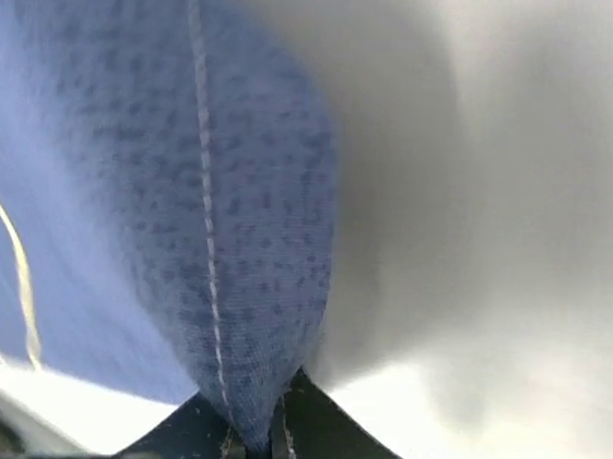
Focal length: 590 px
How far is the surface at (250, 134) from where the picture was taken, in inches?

4.4 in.

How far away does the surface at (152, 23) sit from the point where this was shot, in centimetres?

11.4 cm.

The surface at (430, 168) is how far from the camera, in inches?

4.5 in.

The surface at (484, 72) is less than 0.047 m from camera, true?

No.

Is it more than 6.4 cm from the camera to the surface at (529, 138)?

Yes.

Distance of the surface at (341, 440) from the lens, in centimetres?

7.9 cm.

